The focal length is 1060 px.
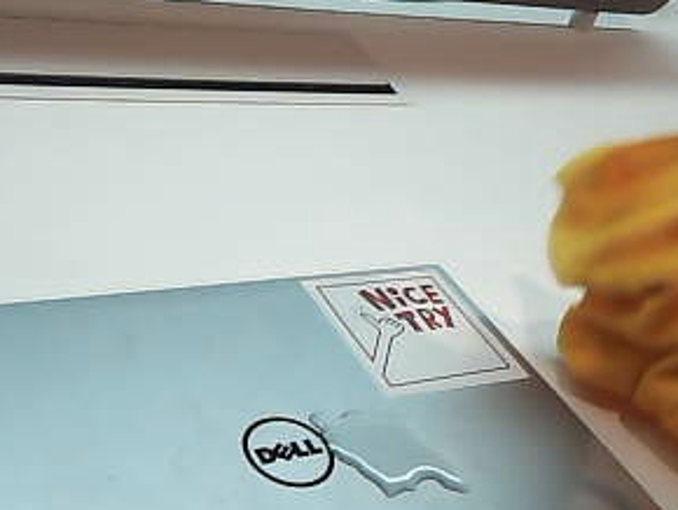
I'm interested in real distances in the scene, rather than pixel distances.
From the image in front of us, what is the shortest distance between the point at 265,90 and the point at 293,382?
0.334 meters

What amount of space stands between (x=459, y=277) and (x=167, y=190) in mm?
180

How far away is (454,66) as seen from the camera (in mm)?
911

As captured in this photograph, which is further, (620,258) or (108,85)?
(108,85)

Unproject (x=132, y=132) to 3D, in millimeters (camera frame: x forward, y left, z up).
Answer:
(658, 128, 76)

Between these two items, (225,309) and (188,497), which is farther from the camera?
(225,309)

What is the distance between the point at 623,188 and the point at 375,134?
0.875 feet

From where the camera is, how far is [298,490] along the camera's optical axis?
426 mm

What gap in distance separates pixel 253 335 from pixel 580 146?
0.443 meters

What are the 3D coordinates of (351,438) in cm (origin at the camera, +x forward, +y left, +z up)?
(46.0, -0.6, -8.0)

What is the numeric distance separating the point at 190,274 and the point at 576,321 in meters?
0.205

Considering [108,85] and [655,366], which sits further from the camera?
[108,85]

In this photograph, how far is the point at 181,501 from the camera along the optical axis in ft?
1.315

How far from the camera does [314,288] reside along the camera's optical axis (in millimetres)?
545

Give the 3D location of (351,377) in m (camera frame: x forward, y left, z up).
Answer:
(0.496, -0.006, -0.058)

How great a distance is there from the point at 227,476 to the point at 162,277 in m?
0.156

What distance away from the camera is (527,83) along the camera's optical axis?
3.051 ft

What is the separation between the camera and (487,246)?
0.678 m

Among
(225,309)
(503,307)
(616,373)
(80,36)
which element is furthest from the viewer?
(80,36)

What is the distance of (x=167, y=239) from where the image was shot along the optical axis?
0.575 metres

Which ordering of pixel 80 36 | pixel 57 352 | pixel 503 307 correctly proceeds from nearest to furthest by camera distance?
1. pixel 57 352
2. pixel 503 307
3. pixel 80 36

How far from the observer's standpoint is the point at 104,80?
2.302ft

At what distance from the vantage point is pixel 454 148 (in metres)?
0.781
